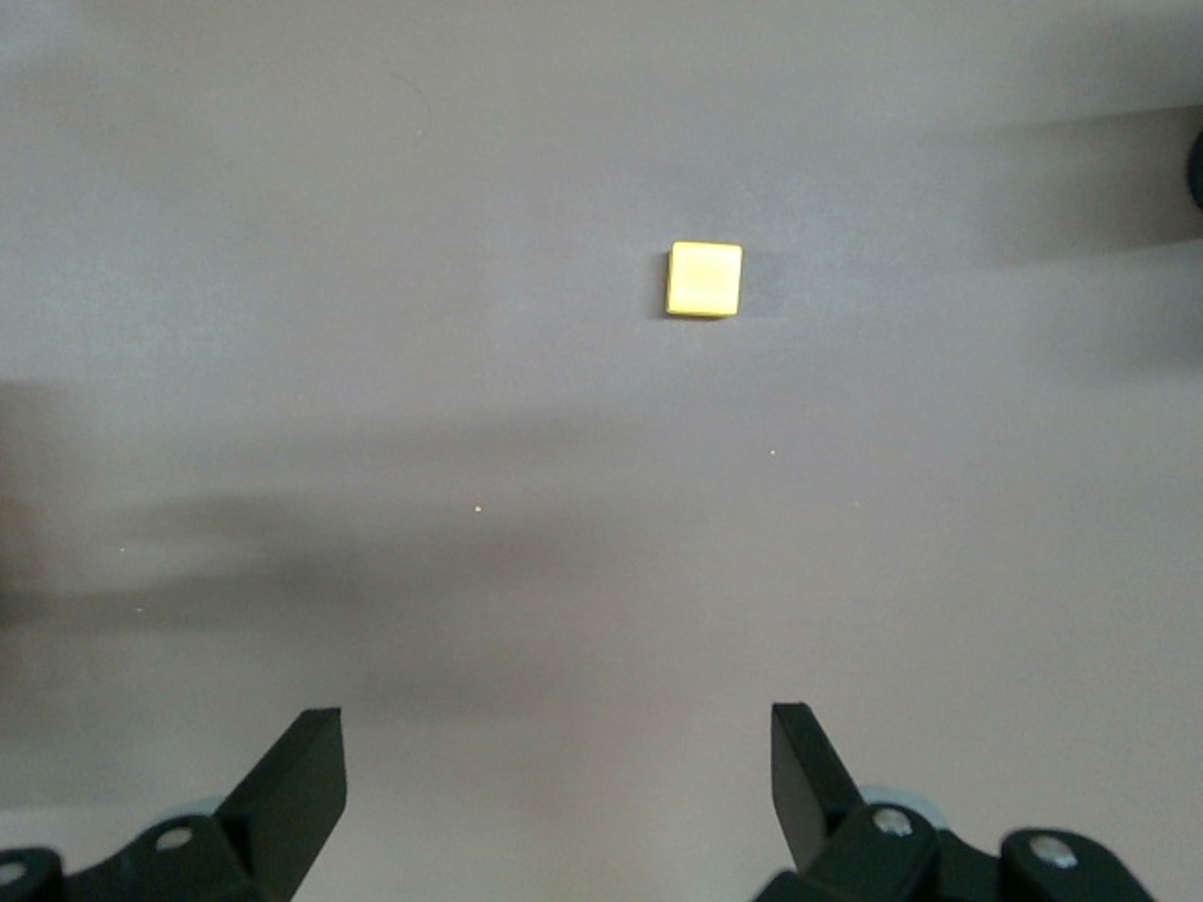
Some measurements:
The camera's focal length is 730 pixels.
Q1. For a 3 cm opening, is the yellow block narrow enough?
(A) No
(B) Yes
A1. A

